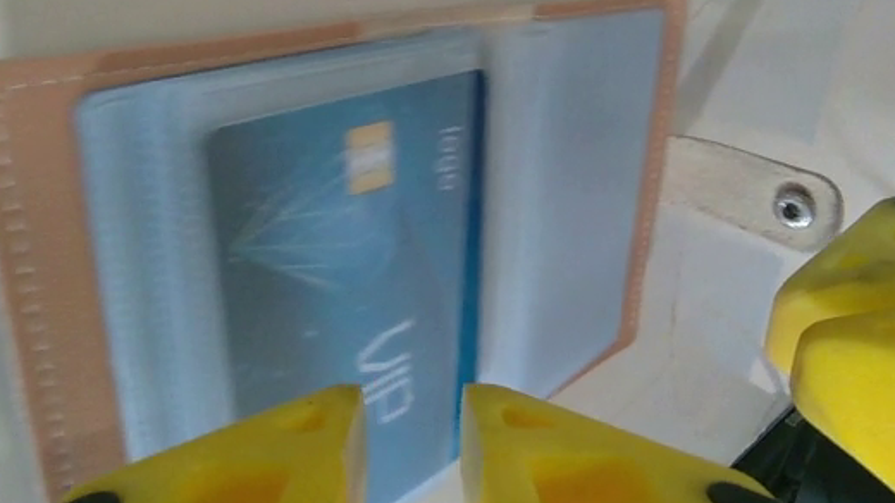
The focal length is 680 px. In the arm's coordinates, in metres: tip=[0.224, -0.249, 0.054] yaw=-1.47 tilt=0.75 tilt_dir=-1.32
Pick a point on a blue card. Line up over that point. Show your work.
Blue card: pixel (350, 271)
Going straight down, the gripper lands at: (313, 345)
Offset right in the image ≈ 0.008 m
Offset up in the image ≈ 0.011 m
Image right, in the arm's axes = (cos(yaw), sin(yaw)) = (cos(-1.47), sin(-1.47)) = (0.101, -0.995)
Image up, in the arm's axes = (-sin(yaw), cos(yaw)) = (0.995, 0.101)
Move = offset right × image right + offset up × image up = 0.008 × (0.101, -0.995) + 0.011 × (0.995, 0.101) = (0.012, -0.007) m
Goal = tip + move = (0.224, -0.249) + (0.012, -0.007) = (0.236, -0.256) m
Distance to move = √(0.012² + (-0.007)²) = 0.014 m
Lined up before moving (within 0.02 m)? 0.014 < 0.02, so yes
